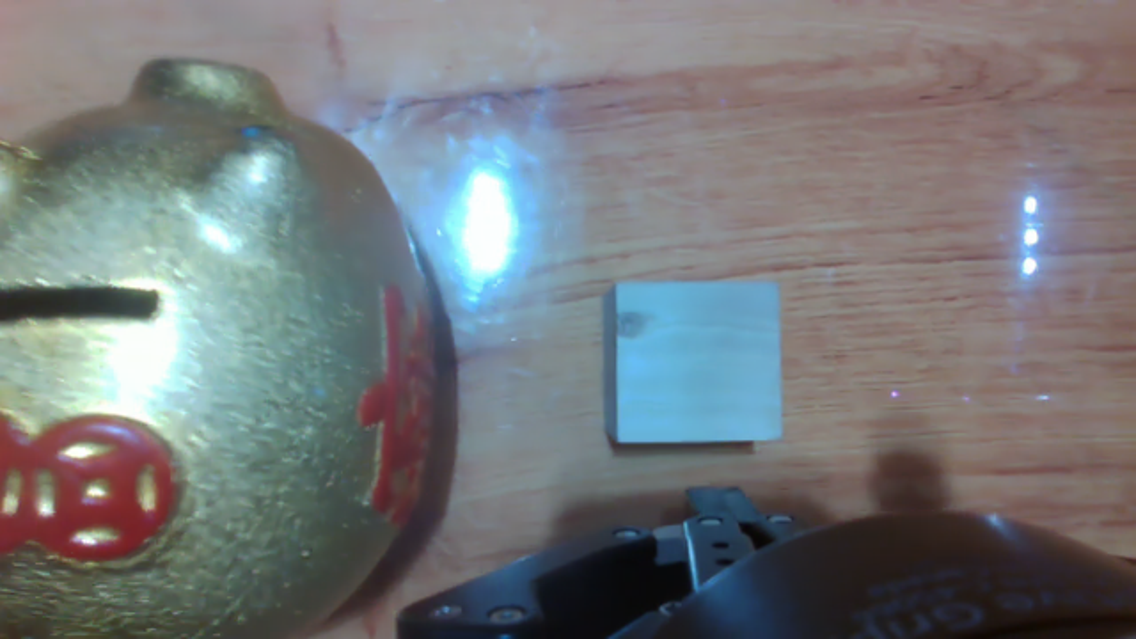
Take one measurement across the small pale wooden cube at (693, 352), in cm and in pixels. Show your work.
Physical size ≈ 4.8 cm
Edge pixels: (693, 281), (693, 442)
Apparent size = 442 − 281 = 161 px
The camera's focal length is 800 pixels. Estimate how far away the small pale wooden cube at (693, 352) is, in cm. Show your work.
Distance from the camera = focal length × physical size / apparent size = 800 × 4.8 / 161 = 23.9 cm
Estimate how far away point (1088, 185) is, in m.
0.304
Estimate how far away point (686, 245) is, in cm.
29.3
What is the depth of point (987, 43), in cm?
30.4
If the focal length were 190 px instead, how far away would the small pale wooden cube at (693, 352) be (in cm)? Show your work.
Distance from the camera = focal length × physical size / apparent size = 190 × 4.8 / 161 = 5.7 cm
